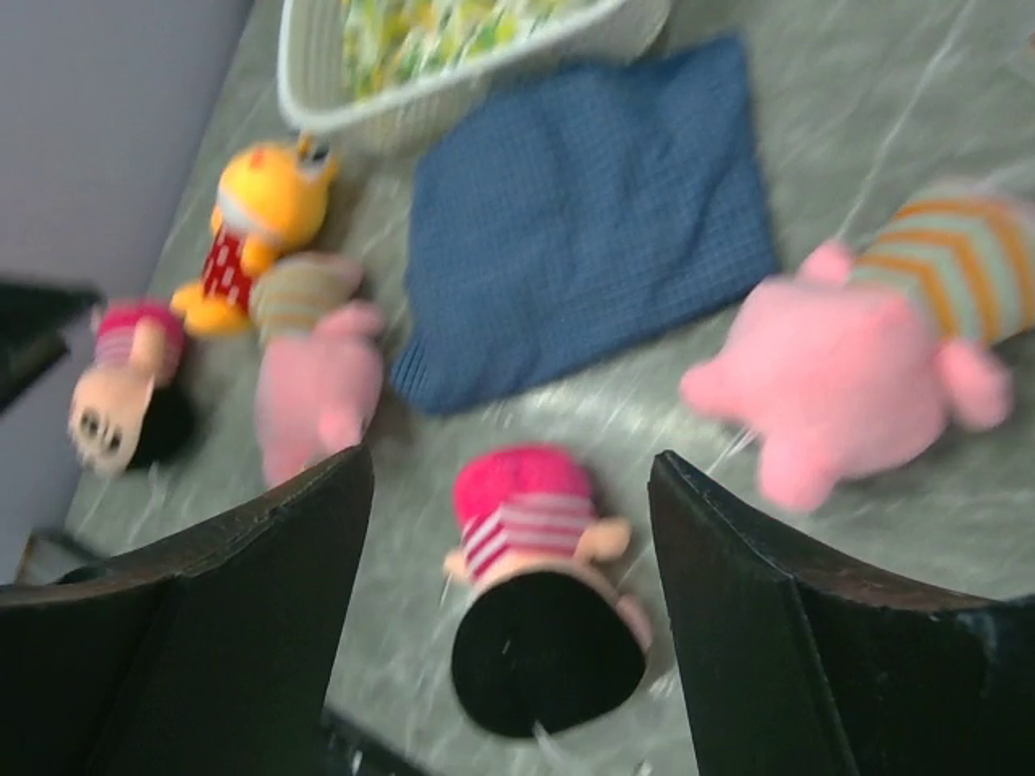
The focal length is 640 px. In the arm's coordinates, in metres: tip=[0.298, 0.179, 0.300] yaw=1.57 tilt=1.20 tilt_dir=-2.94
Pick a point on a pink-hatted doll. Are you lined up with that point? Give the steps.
Pink-hatted doll: pixel (552, 645)
Where the gripper would land if it went straight down: (736, 527)
Gap right in the image: about -0.085 m
Gap up in the image: about -0.065 m
Image right, in the arm's axes = (cos(yaw), sin(yaw)) = (cos(1.57), sin(1.57)) = (0.001, 1.000)
Image up, in the arm's axes = (-sin(yaw), cos(yaw)) = (-1.000, 0.001)
Move = gap right * image right + gap up * image up = -0.085 * (0.001, 1.000) + (-0.065) * (-1.000, 0.001) = (0.065, -0.085) m
Target = tip + move = (0.298, 0.179) + (0.065, -0.085) = (0.363, 0.094) m
Distance to move = sqrt(0.065^2 + (-0.085)^2) = 0.107 m
Lined up (within 0.02 m)? 0.107 >= 0.02, so no
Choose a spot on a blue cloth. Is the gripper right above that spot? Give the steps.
Blue cloth: pixel (587, 217)
Where the gripper would land if it went straight down: (736, 527)
Gap right in the image: about -0.077 m
Gap up in the image: about 0.211 m
Image right, in the arm's axes = (cos(yaw), sin(yaw)) = (cos(1.57), sin(1.57)) = (0.001, 1.000)
Image up, in the arm's axes = (-sin(yaw), cos(yaw)) = (-1.000, 0.001)
Move = gap right * image right + gap up * image up = -0.077 * (0.001, 1.000) + 0.211 * (-1.000, 0.001) = (-0.211, -0.077) m
Target = tip + move = (0.298, 0.179) + (-0.211, -0.077) = (0.087, 0.102) m
Distance to move = sqrt((-0.211)^2 + (-0.077)^2) = 0.225 m
Lined up (within 0.02 m)? 0.225 >= 0.02, so no
